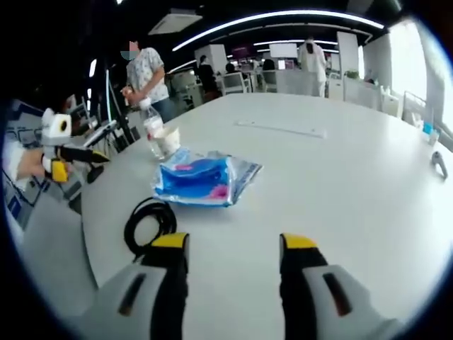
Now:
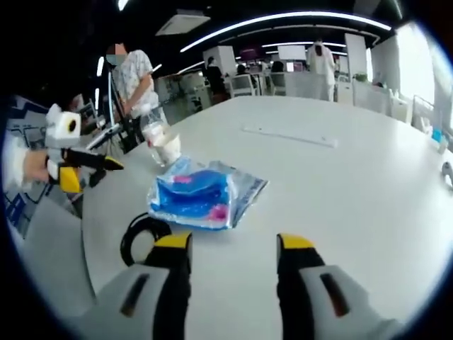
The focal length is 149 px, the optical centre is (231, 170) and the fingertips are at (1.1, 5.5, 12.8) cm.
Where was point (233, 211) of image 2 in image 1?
[233, 190]
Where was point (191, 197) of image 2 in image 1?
[193, 180]
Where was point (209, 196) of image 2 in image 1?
[209, 178]
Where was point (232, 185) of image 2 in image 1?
[231, 167]
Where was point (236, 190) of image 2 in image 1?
[234, 173]
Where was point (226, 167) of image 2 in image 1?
[223, 156]
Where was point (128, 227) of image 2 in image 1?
[131, 214]
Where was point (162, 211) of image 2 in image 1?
[166, 194]
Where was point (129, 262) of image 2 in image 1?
[133, 247]
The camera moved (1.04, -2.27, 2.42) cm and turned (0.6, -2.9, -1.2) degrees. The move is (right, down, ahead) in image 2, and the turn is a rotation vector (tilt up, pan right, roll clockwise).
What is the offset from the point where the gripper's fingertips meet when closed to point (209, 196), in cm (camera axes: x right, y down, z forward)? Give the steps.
In image 1: (209, 178)
Lens distortion: small
Without the rotation = (209, 178) rotated by (-0.6, 2.9, 1.2) degrees = (216, 179)
Disparity in y = 179 - 196 = -17 px
Pixels from centre = 179 - 170 = 9 px
Depth = (focal length · move down - pixels from centre · move ahead) / disparity = (149 · (-2.27) - 9 · 2.42) / (-17) = (-338.23 - 21.78) / (-17) = -360.01 / (-17) = 21.2 cm
Right of the camera ≈ -3.3 cm
Down from the camera ≈ 3.8 cm
Offset = (right, down, depth) - fingertips = (-3.3, 3.8, 21.2) - (1.1, 5.5, 12.8) = (-4.4, -1.7, 8.4) cm
Between the fingers? no
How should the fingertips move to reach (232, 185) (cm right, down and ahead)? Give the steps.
In image 1: (231, 167)
Lens distortion: small
Without the rotation = (231, 167) rotated by (-0.6, 2.9, 1.2) degrees = (239, 169)
Disparity in y = 169 - 185 = -16 px
Pixels from centre = 169 - 170 = -1 px
Depth = (focal length · move down - pixels from centre · move ahead) / disparity = (149 · (-2.27) - (-1) · 2.42) / (-16) = (-338.23 - (-2.42)) / (-16) = -335.81 / (-16) = 21.0 cm
Right of the camera = (x - centre x) · depth / focal length = (232 - 231) · 21.0 / 149 = 0.1 cm
Down from the camera = (y - centre y) · depth / focal length = (185 - 170) · 21.0 / 149 = 2.1 cm
Offset = (right, down, depth) - fingertips = (0.1, 2.1, 21.0) - (1.1, 5.5, 12.8) = (-1.0, -3.4, 8.2) cm
Between the fingers? no
